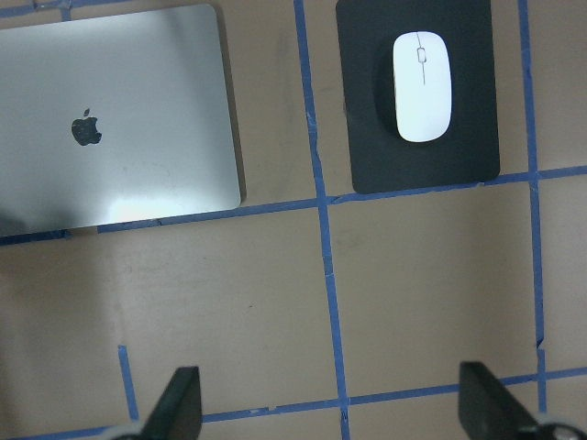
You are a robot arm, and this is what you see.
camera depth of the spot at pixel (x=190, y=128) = 0.457 metres
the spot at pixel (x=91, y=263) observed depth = 0.481 metres
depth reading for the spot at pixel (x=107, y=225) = 0.475 metres
